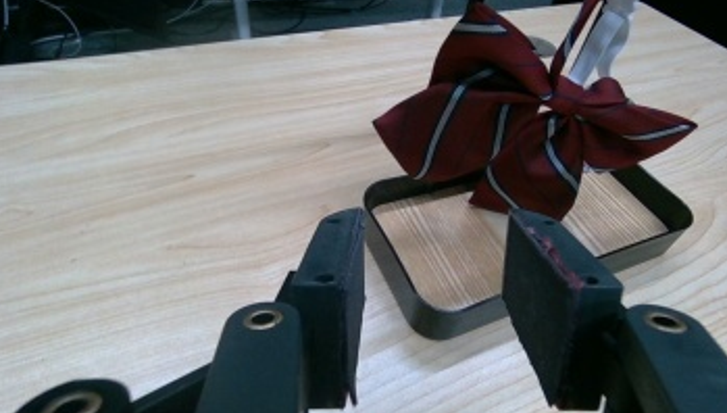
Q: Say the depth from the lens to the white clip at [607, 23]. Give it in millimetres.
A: 209 millimetres.
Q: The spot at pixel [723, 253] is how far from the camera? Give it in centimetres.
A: 29.2 centimetres.
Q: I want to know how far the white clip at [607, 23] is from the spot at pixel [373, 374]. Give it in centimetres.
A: 20.3 centimetres.
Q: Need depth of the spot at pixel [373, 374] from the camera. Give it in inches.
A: 8.8 inches.
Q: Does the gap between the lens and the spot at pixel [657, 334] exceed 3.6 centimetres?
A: Yes.
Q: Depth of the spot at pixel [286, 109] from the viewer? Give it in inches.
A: 14.6 inches.
